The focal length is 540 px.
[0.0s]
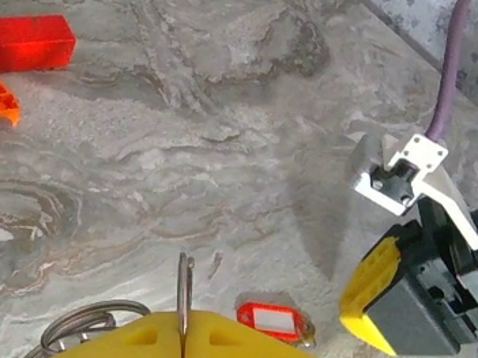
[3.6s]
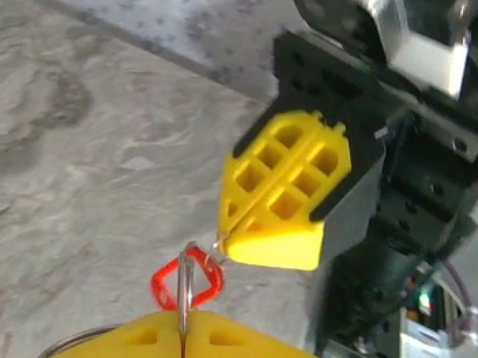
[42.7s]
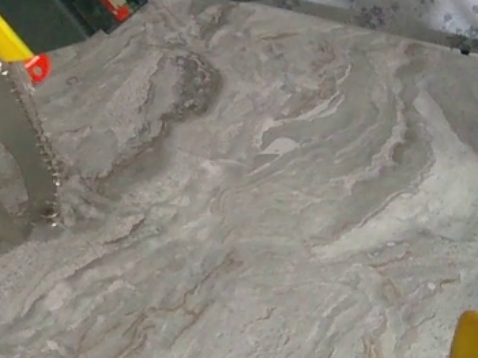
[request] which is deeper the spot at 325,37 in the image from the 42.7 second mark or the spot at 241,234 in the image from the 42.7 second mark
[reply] the spot at 325,37 in the image from the 42.7 second mark
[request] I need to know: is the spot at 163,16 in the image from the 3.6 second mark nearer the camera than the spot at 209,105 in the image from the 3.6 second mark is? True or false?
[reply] false
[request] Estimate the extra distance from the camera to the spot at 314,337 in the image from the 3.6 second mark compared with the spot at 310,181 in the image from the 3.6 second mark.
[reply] about 25 cm
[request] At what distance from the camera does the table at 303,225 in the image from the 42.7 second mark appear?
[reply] about 43 cm
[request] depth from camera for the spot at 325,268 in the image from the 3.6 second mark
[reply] about 53 cm
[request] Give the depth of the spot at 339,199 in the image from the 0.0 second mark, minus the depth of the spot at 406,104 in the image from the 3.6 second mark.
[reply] 26 cm
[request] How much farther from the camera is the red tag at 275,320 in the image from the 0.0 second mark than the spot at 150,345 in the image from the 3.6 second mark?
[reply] 29 cm
